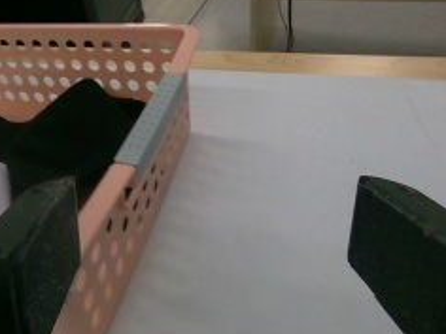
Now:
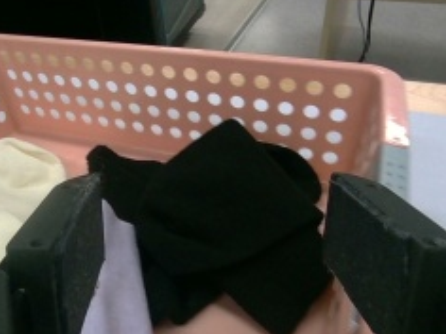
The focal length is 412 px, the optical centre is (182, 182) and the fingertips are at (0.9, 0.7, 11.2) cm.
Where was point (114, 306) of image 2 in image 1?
out of view
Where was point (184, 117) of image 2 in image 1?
[57, 84]
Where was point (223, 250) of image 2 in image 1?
[71, 172]
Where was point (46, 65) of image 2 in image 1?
out of view
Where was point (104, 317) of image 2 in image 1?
out of view
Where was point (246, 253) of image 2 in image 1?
[87, 172]
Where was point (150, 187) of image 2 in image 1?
[19, 134]
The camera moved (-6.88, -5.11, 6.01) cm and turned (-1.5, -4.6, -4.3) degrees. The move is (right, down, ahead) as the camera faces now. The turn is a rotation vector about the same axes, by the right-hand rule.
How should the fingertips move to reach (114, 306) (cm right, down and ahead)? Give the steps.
Same point in image 1: out of view, so can't triangulate
Depth ≈ 18.6 cm
Right of the camera = (x - centre x) · depth / focal length = (114 - 182) · 18.6 / 412 = -3.1 cm
Down from the camera = (y - centre y) · depth / focal length = (306 - 182) · 18.6 / 412 = 5.6 cm
From the fingertips = (right, down, depth) - fingertips = (-3.1, 5.6, 18.6) - (0.9, 0.7, 11.2) = (-4.0, 4.9, 7.4) cm
Would the fingertips close on that exact spot? no
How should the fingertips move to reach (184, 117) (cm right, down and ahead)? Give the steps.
Same point in image 1: (57, 84)
Lens distortion: small
Without the rotation = (57, 84) rotated by (1.5, 4.6, 4.3) degrees = (100, 67)
Shift in x = 100 - 184 = -84 px
Pixels from centre = 100 - 182 = -82 px
Depth = (focal length · move right - pixels from centre · move ahead) / shift = (412 · (-6.88) - (-82) · 6.01) / (-84) = (-2834.56 - (-492.82)) / (-84) = -2341.74 / (-84) = 27.9 cm
Right of the camera = (x - centre x) · depth / focal length = (184 - 182) · 27.9 / 412 = 0.1 cm
Down from the camera = (y - centre y) · depth / focal length = (117 - 182) · 27.9 / 412 = -4.4 cm
From the fingertips = (right, down, depth) - fingertips = (0.1, -4.4, 27.9) - (0.9, 0.7, 11.2) = (-0.8, -5.1, 16.7) cm
Would the fingertips close on that exact spot? no
